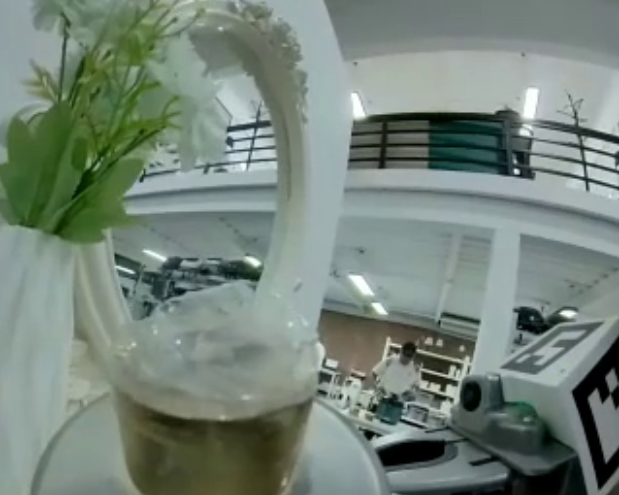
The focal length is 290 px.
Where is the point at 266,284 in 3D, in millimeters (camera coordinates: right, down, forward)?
(-92, 79, 654)

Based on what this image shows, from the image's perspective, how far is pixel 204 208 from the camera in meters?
3.81

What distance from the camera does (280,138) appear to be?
67.1 cm

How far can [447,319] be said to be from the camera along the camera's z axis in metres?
5.68

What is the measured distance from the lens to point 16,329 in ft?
0.31

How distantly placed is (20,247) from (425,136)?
3904 millimetres

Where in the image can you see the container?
(214, 451)

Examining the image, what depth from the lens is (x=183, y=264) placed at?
376.2 centimetres

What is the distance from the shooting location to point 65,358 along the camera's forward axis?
123 millimetres

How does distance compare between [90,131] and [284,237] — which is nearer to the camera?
[90,131]

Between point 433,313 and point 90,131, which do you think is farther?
point 433,313

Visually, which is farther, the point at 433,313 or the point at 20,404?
the point at 433,313

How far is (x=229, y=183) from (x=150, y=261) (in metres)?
1.58

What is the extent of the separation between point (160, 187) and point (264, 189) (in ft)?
5.84

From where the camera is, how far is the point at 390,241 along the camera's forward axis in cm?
399.0

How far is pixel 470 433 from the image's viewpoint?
0.511 feet

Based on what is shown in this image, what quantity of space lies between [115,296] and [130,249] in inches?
172.73

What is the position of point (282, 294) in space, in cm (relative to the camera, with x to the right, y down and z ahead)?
(-5.7, 10.1, 65.6)
